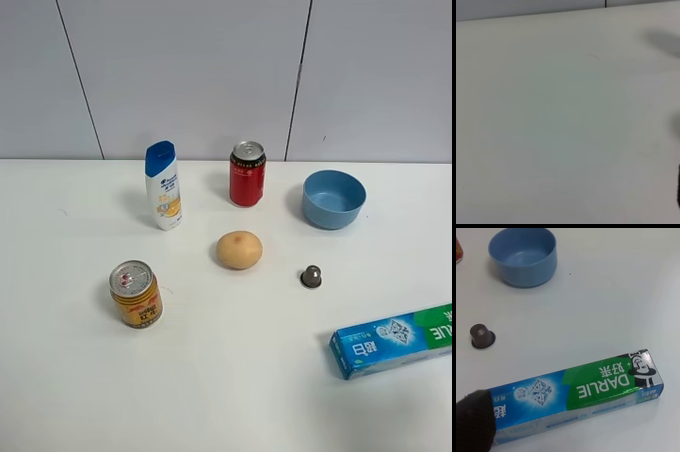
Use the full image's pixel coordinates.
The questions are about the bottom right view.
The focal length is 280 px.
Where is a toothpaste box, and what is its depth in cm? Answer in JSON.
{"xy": [577, 396], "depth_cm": 31.6}
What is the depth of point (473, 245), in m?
0.572
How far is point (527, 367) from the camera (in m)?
0.393
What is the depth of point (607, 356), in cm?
40.8
